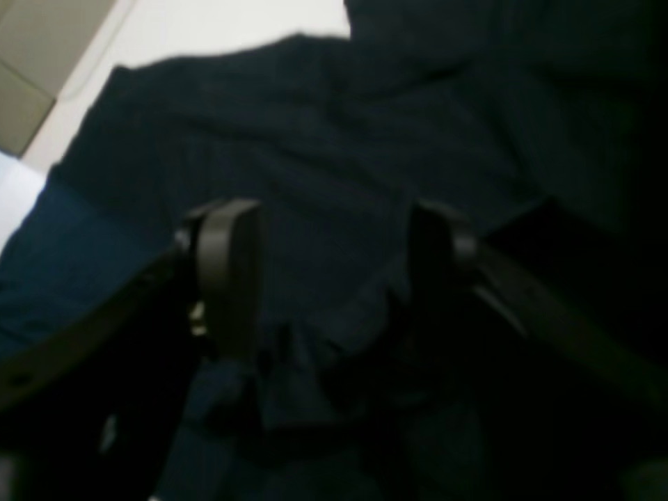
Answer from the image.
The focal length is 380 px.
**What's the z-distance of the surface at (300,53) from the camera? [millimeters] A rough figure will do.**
~330 millimetres

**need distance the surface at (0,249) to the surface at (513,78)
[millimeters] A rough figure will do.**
~552 millimetres

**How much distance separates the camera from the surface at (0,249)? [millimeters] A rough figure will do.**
~441 millimetres

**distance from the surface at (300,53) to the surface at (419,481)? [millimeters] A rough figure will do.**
~325 millimetres

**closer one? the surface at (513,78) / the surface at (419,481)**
the surface at (419,481)

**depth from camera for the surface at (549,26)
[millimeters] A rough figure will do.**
~238 millimetres

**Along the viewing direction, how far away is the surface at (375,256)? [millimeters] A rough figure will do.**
~227 millimetres

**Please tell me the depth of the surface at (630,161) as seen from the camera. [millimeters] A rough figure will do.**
~188 millimetres

